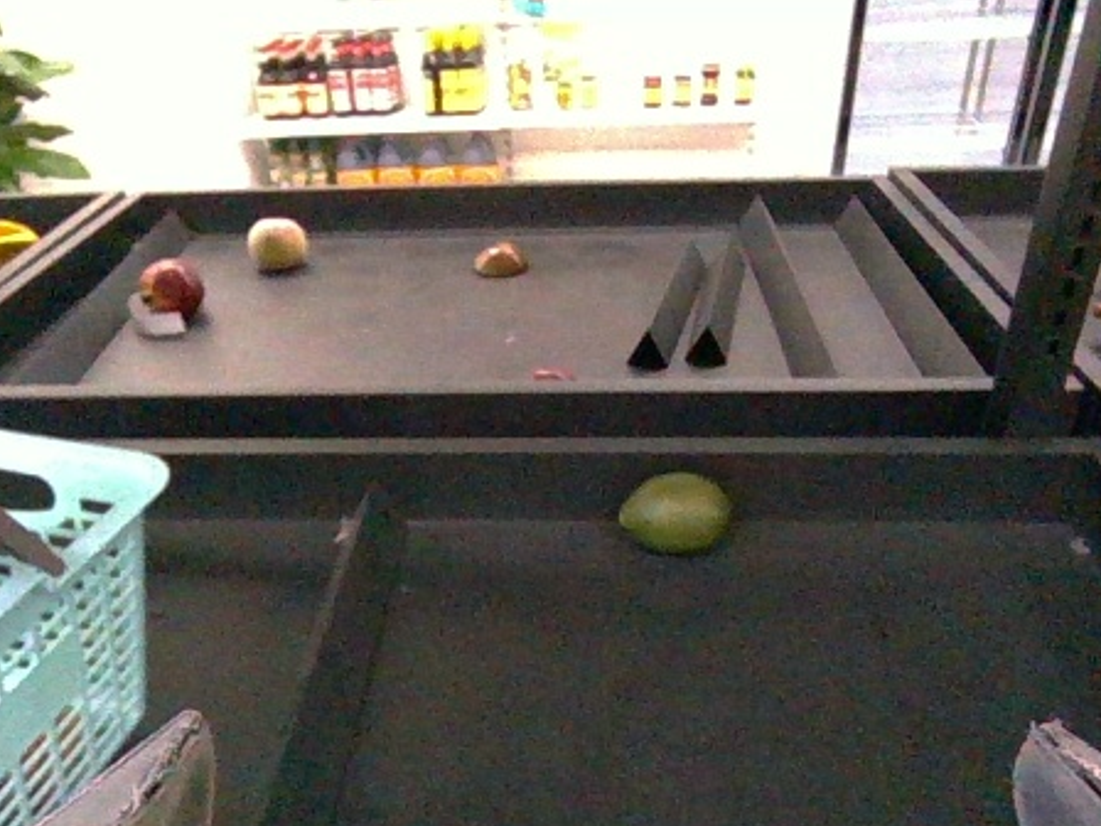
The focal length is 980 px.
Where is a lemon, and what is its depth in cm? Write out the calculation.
Location: (677, 512)
Opposite edges: (620, 513), (728, 513)
Size in pixels = 728 - 620 = 108 px
Physical size ~ 9.1 cm
Distance from the camera = focal length * physical size / size in pixels = 980 * 9.1 / 108 = 82.6 cm
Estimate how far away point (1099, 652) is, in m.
0.719
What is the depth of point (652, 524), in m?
0.820
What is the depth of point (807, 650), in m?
0.729
